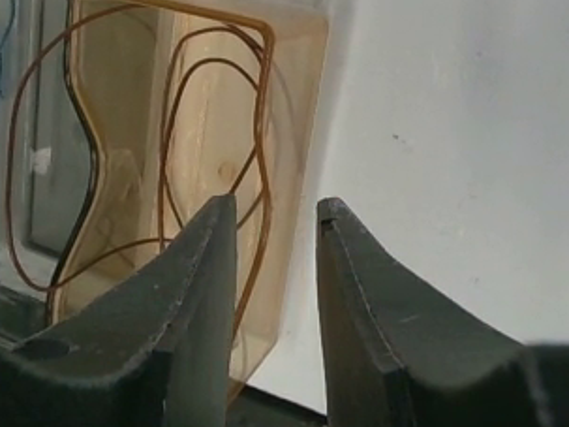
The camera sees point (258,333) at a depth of 0.351 m.
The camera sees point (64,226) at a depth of 0.379 m.
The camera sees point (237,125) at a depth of 0.322 m.
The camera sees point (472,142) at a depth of 0.285 m.
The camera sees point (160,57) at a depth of 0.326 m.
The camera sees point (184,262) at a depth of 0.105 m.
